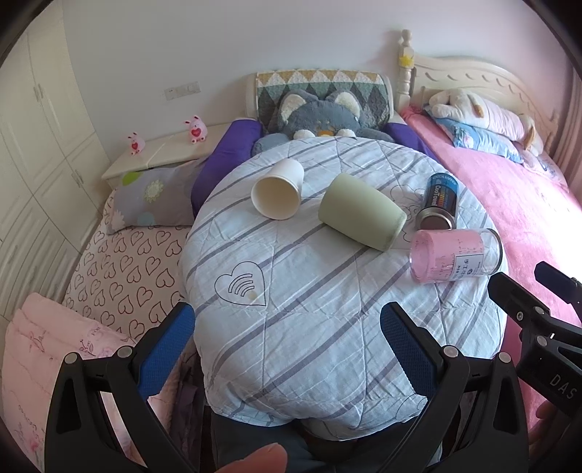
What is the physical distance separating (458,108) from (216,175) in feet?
4.023

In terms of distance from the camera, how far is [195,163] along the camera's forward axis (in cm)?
98.3

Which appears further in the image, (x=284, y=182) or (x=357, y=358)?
(x=284, y=182)

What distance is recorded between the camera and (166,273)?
0.813m

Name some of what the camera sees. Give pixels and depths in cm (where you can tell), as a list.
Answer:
- blue-black can (438, 200): 26.2 cm
- grey plush cat (320, 116): 86.9 cm
- pale green cup (362, 211): 26.5 cm
- nightstand (164, 153): 113.4 cm
- striped quilt (291, 291): 26.4 cm
- pink-filled clear jar (457, 255)

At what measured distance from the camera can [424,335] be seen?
0.076 m

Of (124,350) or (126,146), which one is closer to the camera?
(124,350)

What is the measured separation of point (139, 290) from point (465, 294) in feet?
3.334

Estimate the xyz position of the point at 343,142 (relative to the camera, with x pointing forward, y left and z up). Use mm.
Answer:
(490, -139, 234)

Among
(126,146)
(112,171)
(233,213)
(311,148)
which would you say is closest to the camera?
(233,213)

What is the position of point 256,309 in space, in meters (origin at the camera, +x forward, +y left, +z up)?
(0.252, 0.034, -0.082)

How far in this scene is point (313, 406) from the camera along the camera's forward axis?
0.182m

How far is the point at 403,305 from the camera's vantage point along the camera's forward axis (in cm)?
23.7

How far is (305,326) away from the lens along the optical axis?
0.768 feet

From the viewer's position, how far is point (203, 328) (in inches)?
9.78

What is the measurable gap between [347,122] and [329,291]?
0.876 m

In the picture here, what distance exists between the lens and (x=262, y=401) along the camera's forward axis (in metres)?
0.210

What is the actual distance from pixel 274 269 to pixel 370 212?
0.141 meters
